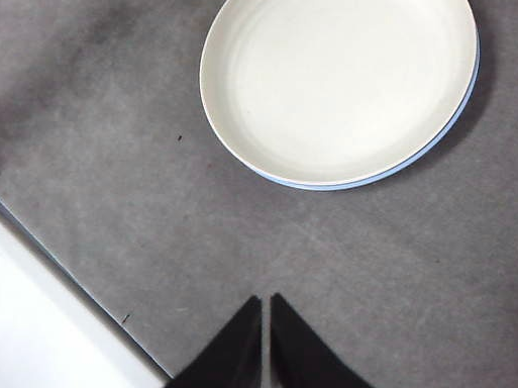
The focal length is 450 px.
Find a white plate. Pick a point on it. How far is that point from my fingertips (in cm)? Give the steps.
Where the fingertips would meet: at (267, 310), depth: about 12.3 cm
White plate: at (342, 66), depth: about 36.1 cm
Ahead = object depth - fingertip depth = 36.1 - 12.3 = 23.8 cm
Right of the fingertips: about 6.2 cm
Down from the fingertips: about -13.6 cm
Straight-line distance = sqrt(ahead^2 + right^2 + down^2) = sqrt(23.8^2 + 6.2^2 + (-13.6)^2) = 28.1 cm
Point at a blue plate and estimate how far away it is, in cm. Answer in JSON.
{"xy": [457, 111], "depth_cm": 29.7}
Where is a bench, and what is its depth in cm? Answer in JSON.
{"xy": [83, 111], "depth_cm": 45.1}
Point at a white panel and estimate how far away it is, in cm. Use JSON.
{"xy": [23, 344], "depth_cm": 39.1}
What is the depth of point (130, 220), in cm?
39.3
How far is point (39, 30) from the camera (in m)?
0.509
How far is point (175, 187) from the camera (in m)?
0.389
